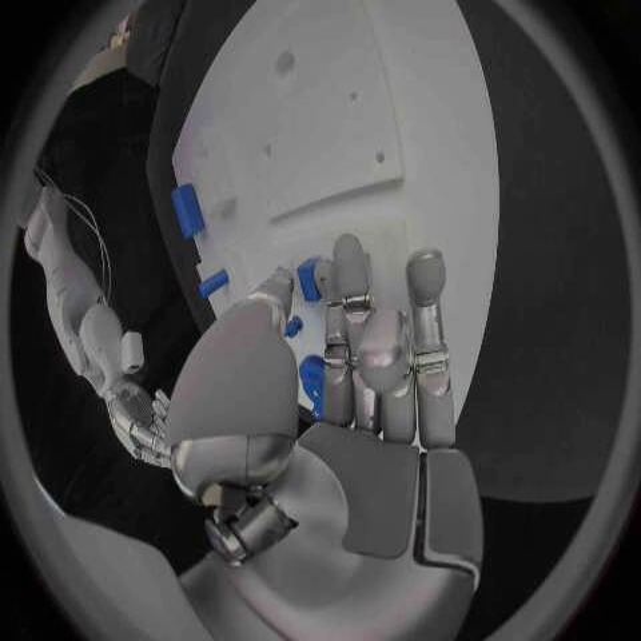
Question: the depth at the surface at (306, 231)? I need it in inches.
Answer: approx. 5.3in

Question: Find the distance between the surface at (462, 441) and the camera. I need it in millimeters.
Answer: approx. 147mm

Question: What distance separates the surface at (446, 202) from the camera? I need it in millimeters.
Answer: approx. 79mm

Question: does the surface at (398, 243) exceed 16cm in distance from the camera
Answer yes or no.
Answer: no

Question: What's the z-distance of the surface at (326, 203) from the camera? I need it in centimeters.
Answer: approx. 11.9cm

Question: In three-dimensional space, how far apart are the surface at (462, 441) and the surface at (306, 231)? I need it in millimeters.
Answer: approx. 223mm

